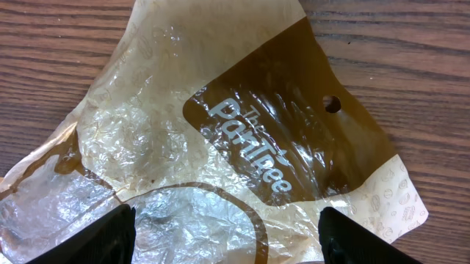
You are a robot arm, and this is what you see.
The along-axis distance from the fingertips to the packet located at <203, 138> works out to 0.024 meters.
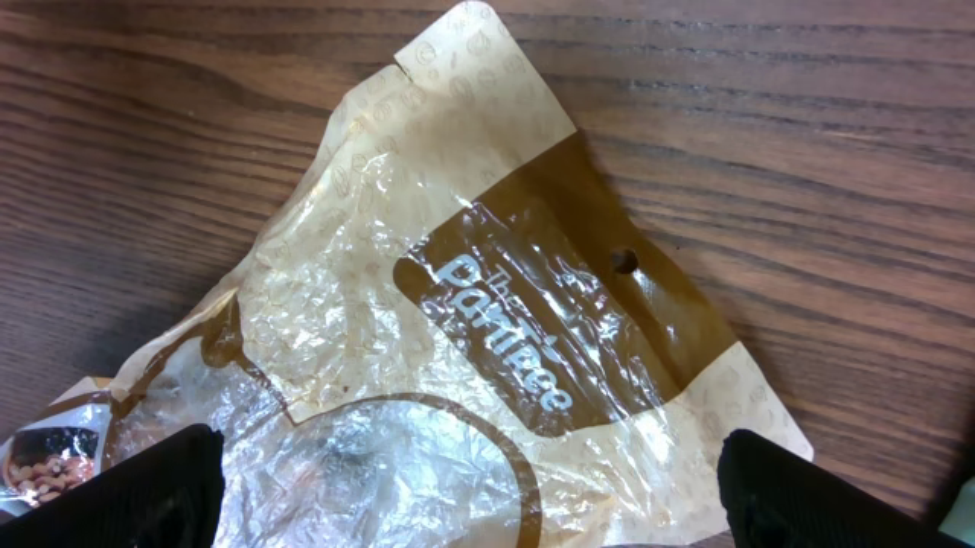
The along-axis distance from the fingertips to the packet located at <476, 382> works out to 0.042 meters.
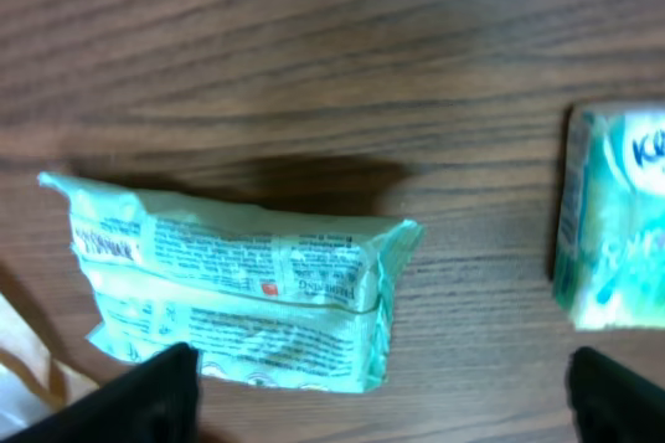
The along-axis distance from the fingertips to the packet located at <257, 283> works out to 0.039 meters.
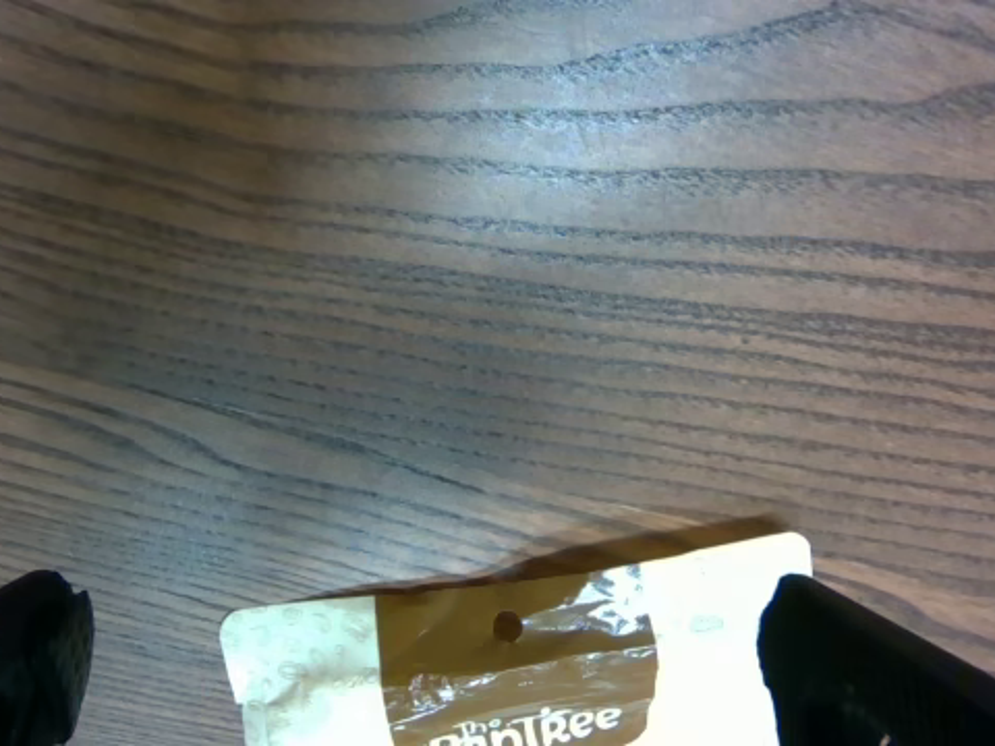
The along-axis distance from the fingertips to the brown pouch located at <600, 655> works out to 0.051 meters.
